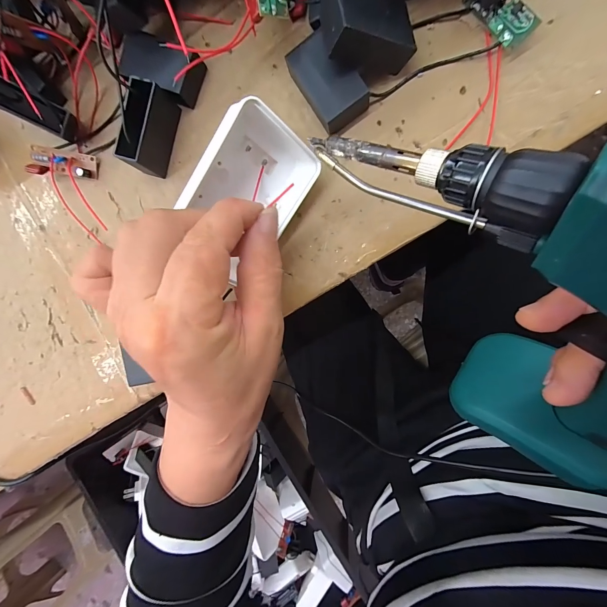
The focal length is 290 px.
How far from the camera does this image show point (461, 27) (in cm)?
17.1

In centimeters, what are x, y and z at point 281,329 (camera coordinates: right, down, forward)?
(-1.1, 1.2, 14.0)

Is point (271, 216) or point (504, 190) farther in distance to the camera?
point (271, 216)

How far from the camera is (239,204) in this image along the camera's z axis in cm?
12.6

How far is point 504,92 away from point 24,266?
35.0 cm

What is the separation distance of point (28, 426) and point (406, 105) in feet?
1.18

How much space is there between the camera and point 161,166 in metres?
0.20

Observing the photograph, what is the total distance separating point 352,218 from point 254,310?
9.7 cm

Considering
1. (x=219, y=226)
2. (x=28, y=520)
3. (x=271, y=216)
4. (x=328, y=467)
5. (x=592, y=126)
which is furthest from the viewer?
(x=28, y=520)

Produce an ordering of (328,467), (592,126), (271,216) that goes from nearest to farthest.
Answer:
(271,216), (592,126), (328,467)

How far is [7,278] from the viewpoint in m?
0.23

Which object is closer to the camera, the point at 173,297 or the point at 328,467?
the point at 173,297

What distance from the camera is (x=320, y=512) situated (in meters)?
0.48

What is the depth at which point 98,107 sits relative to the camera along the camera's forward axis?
21.1cm

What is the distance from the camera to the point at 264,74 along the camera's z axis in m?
0.19

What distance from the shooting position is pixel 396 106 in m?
0.18

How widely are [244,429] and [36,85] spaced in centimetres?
25.5

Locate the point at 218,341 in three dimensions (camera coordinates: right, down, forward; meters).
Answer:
(-0.033, 0.015, 0.114)

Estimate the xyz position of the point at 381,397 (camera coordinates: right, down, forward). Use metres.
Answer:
(0.093, 0.111, 0.349)

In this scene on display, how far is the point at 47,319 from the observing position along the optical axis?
0.22 m

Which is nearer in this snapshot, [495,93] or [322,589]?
[495,93]

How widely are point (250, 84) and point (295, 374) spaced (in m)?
0.32

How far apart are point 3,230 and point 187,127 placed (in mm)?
172
